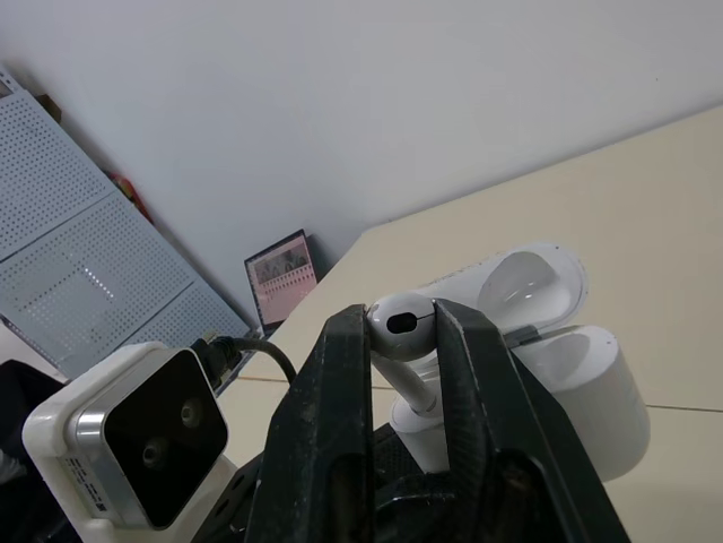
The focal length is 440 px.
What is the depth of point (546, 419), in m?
0.064
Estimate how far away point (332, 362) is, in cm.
7.4
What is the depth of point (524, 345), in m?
0.103
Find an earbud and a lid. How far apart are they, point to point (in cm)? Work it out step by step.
Earbud: at (400, 319), depth ≈ 9.6 cm
Lid: at (536, 285), depth ≈ 10.8 cm
Offset across the image ≈ 3.5 cm
Depth offset = 10.8 − 9.6 = 1.2 cm
Straight-line distance = √(offset across the image² + depth offset²) = √(3.5² + 1.2²) = 3.7 cm
